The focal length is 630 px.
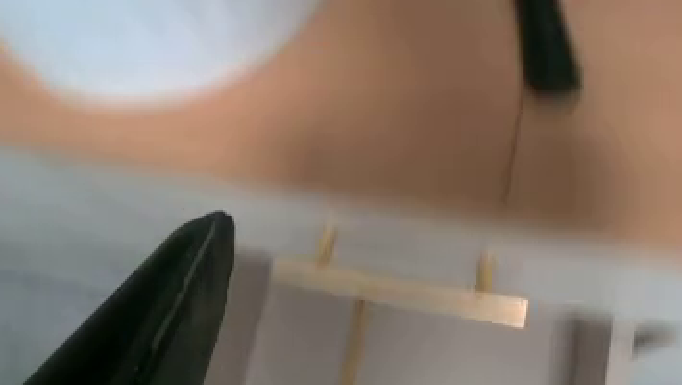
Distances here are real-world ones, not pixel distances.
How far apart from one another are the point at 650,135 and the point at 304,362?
1.592 feet

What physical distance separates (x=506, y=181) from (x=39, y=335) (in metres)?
1.014

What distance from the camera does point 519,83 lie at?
0.771 ft

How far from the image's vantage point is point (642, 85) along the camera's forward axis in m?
0.227

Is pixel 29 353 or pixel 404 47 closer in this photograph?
pixel 404 47

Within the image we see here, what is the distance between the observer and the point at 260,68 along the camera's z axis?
252mm

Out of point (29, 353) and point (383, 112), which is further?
point (29, 353)

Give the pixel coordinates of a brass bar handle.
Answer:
(400, 293)

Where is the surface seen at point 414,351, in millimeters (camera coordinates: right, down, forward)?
(75, 160, 619)

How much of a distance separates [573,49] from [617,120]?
33 mm

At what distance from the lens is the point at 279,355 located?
25.19 inches

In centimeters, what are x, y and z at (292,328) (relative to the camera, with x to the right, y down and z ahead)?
(-4.7, 14.0, 64.7)

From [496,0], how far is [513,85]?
0.126 ft

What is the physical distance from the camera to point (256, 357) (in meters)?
0.635

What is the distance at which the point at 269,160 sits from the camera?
0.237 metres

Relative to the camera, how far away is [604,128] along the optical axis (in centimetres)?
22.4

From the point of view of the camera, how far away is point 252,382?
0.631 m
